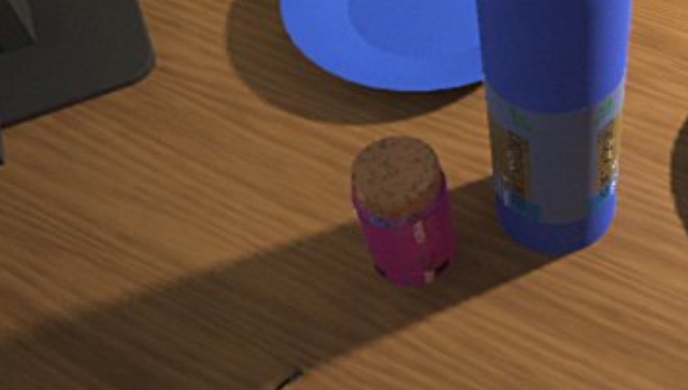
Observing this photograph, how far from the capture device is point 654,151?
2.141 ft

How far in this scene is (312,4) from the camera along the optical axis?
80.0 cm

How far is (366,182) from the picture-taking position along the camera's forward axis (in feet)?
1.84

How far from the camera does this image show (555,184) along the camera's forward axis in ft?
1.80

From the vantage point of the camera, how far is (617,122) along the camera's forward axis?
53.0 cm

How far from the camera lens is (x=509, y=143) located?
1.771 ft
